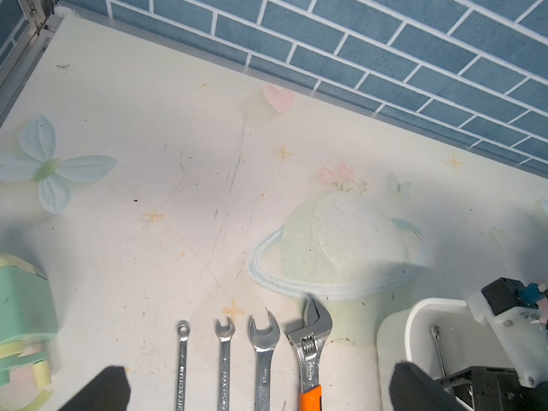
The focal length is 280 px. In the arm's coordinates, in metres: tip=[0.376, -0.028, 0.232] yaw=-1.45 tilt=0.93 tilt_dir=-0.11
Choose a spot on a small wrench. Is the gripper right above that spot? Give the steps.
Small wrench: at (184, 329)
Going straight down, the gripper lands at: (194, 351)
Gap right in the image ≈ -0.013 m
Gap up in the image ≈ 0.020 m
Image right, in the arm's axes = (cos(yaw), sin(yaw)) = (cos(-1.45), sin(-1.45)) = (0.121, -0.993)
Image up, in the arm's axes = (-sin(yaw), cos(yaw)) = (0.993, 0.121)
Move = gap right × image right + gap up × image up = -0.013 × (0.121, -0.993) + 0.020 × (0.993, 0.121) = (0.018, 0.015) m
New position = tip + move = (0.376, -0.028) + (0.018, 0.015) = (0.394, -0.013) m
Length of the move = √(0.018² + 0.015²) = 0.023 m
Lined up (within 0.02 m)? 0.023 ≥ 0.02, so no
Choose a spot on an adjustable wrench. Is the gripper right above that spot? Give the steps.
Adjustable wrench: at (308, 339)
Going straight down, the gripper lands at: (194, 351)
Gap right in the image ≈ 0.121 m
Gap up in the image ≈ 0.010 m
Image right, in the arm's axes = (cos(yaw), sin(yaw)) = (cos(-1.45), sin(-1.45)) = (0.121, -0.993)
Image up, in the arm's axes = (-sin(yaw), cos(yaw)) = (0.993, 0.121)
Move = gap right × image right + gap up × image up = 0.121 × (0.121, -0.993) + 0.010 × (0.993, 0.121) = (0.025, -0.119) m
New position = tip + move = (0.376, -0.028) + (0.025, -0.119) = (0.401, -0.147) m
Length of the move = √(0.025² + (-0.119)²) = 0.122 m
Lined up (within 0.02 m)? 0.122 ≥ 0.02, so no
